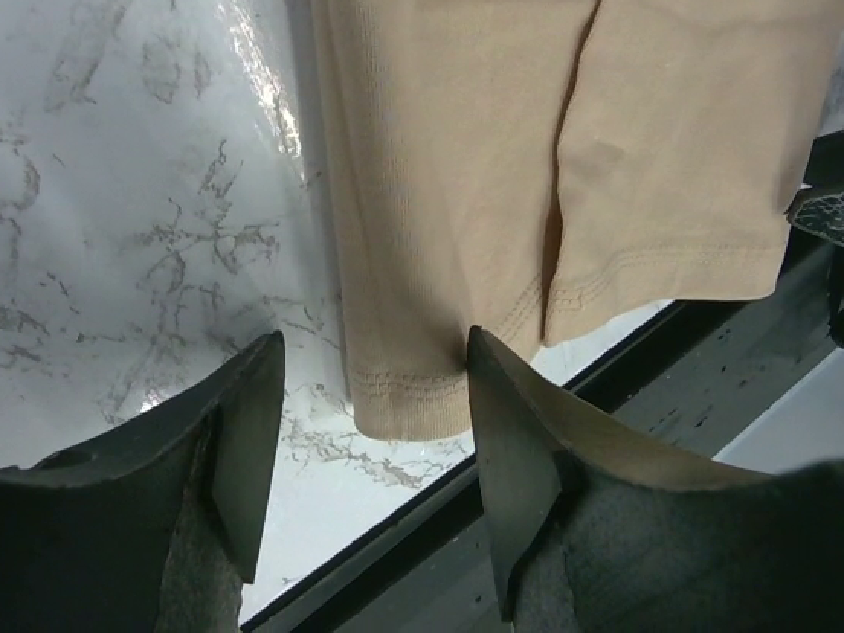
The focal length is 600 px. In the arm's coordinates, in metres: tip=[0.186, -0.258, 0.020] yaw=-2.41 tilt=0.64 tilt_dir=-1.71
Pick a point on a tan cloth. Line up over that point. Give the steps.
Tan cloth: at (603, 67)
Where the gripper would land: (372, 343)
Offset right in the image ≈ 0.073 m
Offset up in the image ≈ 0.059 m
Image right, in the arm's axes = (cos(yaw), sin(yaw)) = (cos(-2.41), sin(-2.41)) = (-0.744, -0.668)
Image up, in the arm's axes = (-sin(yaw), cos(yaw)) = (0.668, -0.744)
Move = offset right × image right + offset up × image up = 0.073 × (-0.744, -0.668) + 0.059 × (0.668, -0.744) = (-0.015, -0.093) m
New position = tip + move = (0.186, -0.258) + (-0.015, -0.093) = (0.171, -0.351) m
Length of the move = √((-0.015)² + (-0.093)²) = 0.094 m
Lined up already (within 0.02 m)? 0.094 ≥ 0.02, so no
